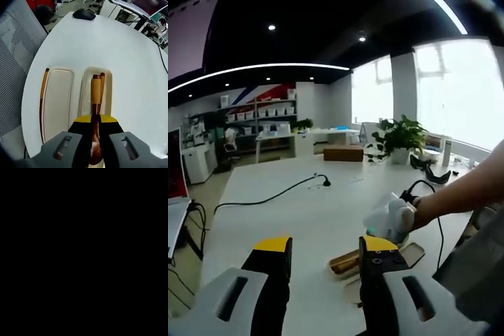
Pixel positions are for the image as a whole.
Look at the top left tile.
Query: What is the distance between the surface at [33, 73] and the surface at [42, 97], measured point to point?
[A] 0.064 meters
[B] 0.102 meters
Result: A
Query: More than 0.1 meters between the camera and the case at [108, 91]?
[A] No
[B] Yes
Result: B
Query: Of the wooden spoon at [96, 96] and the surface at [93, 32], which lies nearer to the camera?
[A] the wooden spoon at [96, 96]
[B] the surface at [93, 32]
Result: A
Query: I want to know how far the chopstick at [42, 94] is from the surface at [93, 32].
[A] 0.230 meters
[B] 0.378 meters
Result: A
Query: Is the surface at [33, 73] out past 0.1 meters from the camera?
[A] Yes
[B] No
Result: A
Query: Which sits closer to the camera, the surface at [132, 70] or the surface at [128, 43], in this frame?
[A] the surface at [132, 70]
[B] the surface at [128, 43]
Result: A
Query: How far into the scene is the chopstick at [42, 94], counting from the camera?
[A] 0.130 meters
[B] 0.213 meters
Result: A
